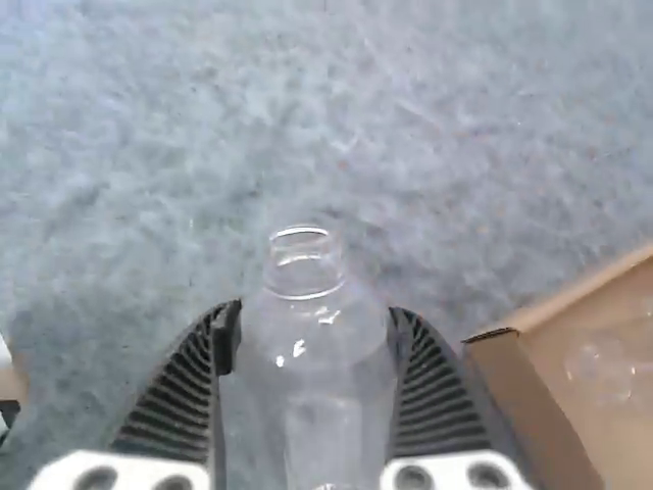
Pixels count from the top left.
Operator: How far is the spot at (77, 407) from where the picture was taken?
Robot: 7.8 inches
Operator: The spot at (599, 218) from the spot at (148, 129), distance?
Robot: 10.0 inches
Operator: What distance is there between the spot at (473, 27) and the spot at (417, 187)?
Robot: 4.9 inches
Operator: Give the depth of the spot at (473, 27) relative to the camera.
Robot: 11.7 inches
